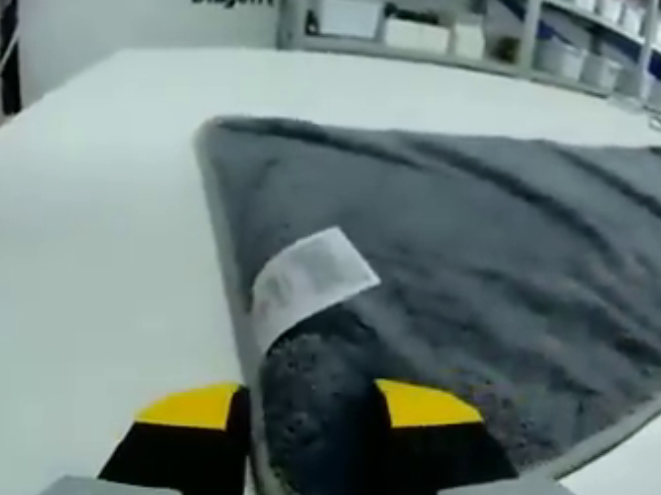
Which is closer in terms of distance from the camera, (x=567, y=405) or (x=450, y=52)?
(x=567, y=405)

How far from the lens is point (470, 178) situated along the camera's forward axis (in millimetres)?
304

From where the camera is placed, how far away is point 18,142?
279 millimetres

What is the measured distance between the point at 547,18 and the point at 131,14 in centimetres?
329.4

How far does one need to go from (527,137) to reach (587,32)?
3.895 metres

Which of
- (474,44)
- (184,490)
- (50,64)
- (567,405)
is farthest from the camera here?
(474,44)

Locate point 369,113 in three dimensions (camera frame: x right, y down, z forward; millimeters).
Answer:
(46, -151, 458)

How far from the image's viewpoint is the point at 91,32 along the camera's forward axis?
200.8 centimetres

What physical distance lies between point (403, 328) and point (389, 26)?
8.262 feet

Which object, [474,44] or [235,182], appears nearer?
[235,182]

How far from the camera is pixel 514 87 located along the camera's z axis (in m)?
0.939

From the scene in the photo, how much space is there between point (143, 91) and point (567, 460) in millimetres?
539

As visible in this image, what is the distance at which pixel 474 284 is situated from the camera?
0.185m

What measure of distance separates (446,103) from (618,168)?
0.280 meters

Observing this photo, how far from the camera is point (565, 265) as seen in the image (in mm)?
210

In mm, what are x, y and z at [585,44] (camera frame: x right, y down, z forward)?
(2494, -1852, 3134)

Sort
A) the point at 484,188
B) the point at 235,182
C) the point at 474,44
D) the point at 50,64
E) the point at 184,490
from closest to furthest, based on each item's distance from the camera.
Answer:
1. the point at 184,490
2. the point at 235,182
3. the point at 484,188
4. the point at 50,64
5. the point at 474,44

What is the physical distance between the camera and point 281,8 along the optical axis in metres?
2.331

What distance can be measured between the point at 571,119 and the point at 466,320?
27.79 inches

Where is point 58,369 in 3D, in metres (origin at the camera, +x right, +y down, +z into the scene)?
(-0.089, 0.044, 0.115)

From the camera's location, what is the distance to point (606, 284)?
0.197 metres

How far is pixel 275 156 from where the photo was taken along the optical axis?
0.287m
